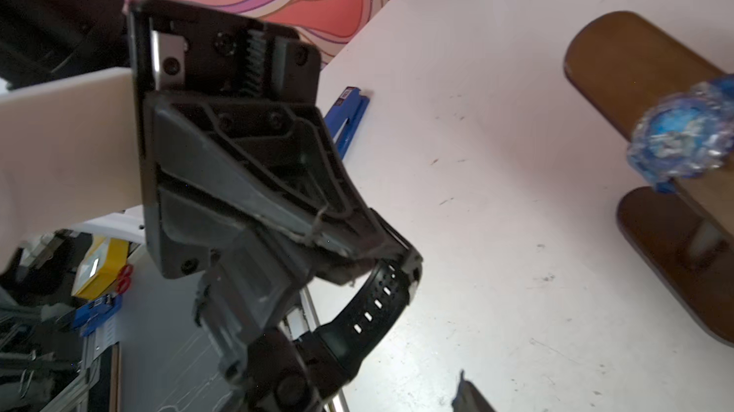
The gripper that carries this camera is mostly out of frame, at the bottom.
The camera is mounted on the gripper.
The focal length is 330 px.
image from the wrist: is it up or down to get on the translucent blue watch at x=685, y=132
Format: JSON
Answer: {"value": "up"}
